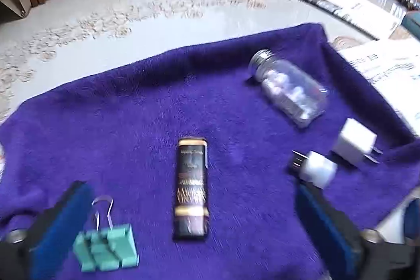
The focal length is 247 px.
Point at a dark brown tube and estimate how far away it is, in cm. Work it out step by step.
Pixel: (192, 188)
Edge pixels: (175, 188), (207, 188)
Size in pixels = 207 - 175 = 32 px
True size ≈ 2.2 cm
Distance from the camera = focal length · true size / size in pixels = 247 · 2.2 / 32 = 17.0 cm
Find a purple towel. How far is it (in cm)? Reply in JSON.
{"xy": [124, 116], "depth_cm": 22.2}
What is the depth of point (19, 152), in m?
0.166
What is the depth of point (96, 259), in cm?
13.5
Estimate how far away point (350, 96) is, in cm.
22.1
